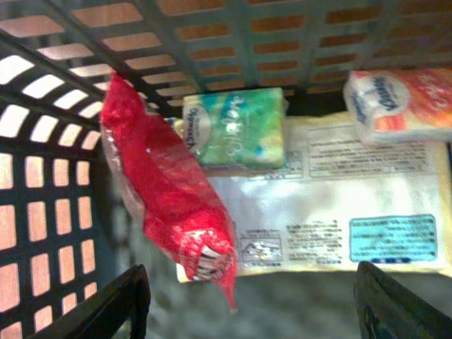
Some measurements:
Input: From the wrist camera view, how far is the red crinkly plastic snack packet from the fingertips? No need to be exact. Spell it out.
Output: Four inches
